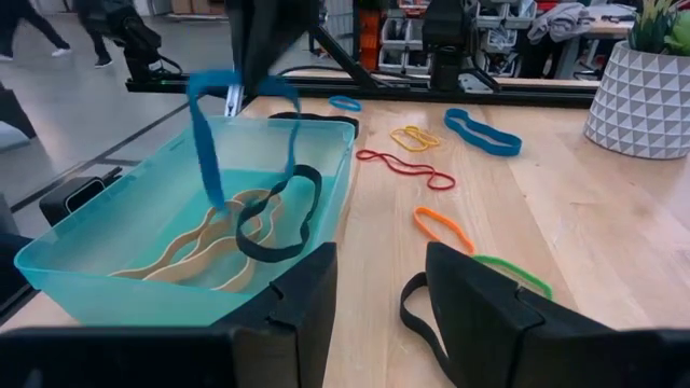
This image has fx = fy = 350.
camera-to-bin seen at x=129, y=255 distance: 30.4 cm.
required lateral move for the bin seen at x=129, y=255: Left.
